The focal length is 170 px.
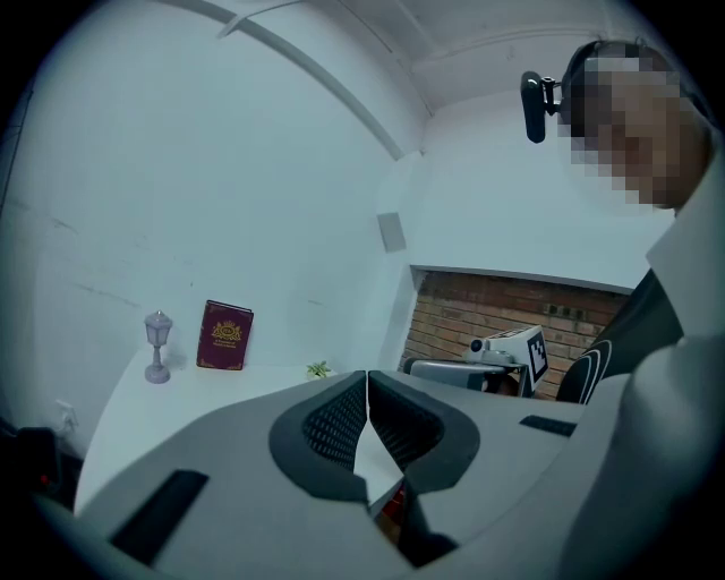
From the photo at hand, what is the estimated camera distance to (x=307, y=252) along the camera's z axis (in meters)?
0.68

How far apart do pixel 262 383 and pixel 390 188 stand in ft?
3.73

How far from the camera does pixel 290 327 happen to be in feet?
2.19

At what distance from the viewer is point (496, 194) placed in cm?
71.6

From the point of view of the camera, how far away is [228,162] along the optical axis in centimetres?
40.7

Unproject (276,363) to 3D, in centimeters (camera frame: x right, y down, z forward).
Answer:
(-36.2, 30.8, 63.4)

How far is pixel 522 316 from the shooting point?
2.077 feet

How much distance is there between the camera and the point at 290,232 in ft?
2.04

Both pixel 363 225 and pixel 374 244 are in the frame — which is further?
pixel 374 244

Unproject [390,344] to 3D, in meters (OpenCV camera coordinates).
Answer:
(0.147, 0.317, 0.934)

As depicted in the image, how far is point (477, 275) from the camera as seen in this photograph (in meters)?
0.83

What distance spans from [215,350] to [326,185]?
78.6cm

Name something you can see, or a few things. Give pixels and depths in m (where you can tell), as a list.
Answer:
- brick wall [480, 318]: 0.769 m
- small green plant [320, 370]: 0.616 m
- little lamp [156, 344]
- red book [225, 335]: 0.463 m

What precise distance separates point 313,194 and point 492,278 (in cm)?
96.1

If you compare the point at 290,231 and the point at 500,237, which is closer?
the point at 290,231

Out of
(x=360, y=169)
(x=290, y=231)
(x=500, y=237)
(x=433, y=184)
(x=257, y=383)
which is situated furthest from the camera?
(x=433, y=184)

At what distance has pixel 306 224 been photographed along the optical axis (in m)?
0.66

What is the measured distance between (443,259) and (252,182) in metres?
0.92
